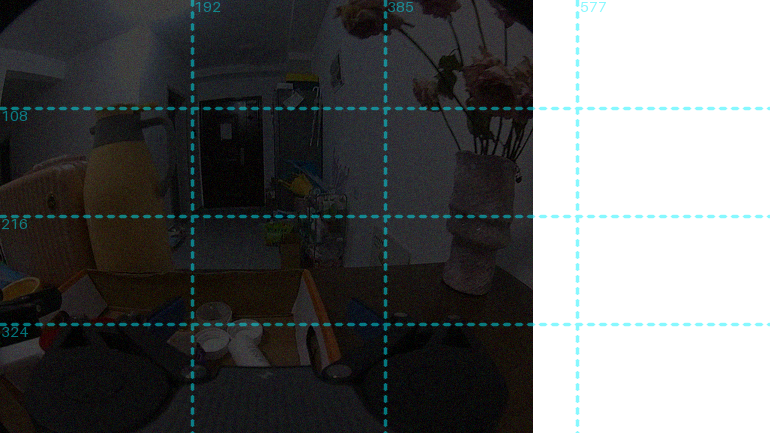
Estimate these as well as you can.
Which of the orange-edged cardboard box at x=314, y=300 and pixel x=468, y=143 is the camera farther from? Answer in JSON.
{"estimate": "pixel x=468, y=143"}

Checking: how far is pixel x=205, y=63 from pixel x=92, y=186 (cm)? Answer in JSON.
{"estimate_cm": 434}

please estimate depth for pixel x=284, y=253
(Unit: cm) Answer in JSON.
{"estimate_cm": 203}

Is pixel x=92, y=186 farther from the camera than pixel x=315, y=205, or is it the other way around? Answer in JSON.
{"estimate": "pixel x=315, y=205"}

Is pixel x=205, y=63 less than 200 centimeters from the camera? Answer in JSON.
{"estimate": false}

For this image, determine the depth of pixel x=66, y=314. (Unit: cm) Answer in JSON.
{"estimate_cm": 24}

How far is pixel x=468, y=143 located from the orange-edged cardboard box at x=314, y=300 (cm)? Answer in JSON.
{"estimate_cm": 71}

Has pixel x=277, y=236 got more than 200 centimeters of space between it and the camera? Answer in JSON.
{"estimate": true}

